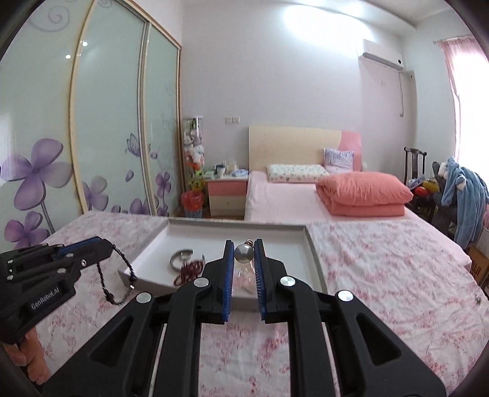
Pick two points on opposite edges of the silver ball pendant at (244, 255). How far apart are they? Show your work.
Real size ≈ 1.4 cm
Edge pixels: (244, 242), (244, 263)
Size in the image = 263 - 242 = 21 px
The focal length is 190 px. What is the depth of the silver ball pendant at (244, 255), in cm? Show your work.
Depth = focal length × real size / size in the image = 190 × 1.4 / 21 = 12.7 cm
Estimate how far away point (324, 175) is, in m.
1.79
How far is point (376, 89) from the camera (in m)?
1.84
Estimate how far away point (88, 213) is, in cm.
52.7
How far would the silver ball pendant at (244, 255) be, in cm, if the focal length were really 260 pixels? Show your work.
Depth = focal length × real size / size in the image = 260 × 1.4 / 21 = 17.3 cm
